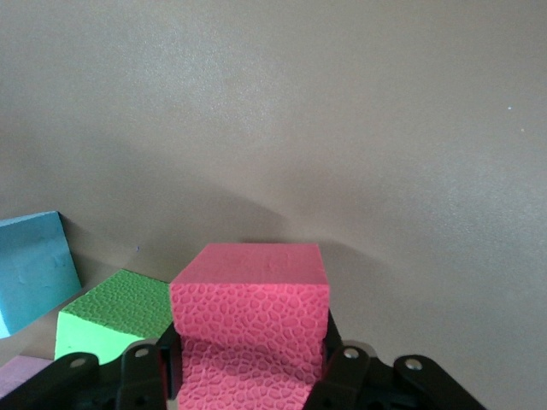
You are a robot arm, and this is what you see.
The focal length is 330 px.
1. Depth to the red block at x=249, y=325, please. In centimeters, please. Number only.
12.8
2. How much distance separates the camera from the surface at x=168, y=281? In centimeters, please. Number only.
22.9
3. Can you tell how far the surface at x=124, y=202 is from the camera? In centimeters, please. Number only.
21.9
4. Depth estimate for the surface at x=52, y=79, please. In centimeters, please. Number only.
20.7
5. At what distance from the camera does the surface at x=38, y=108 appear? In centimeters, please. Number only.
21.2
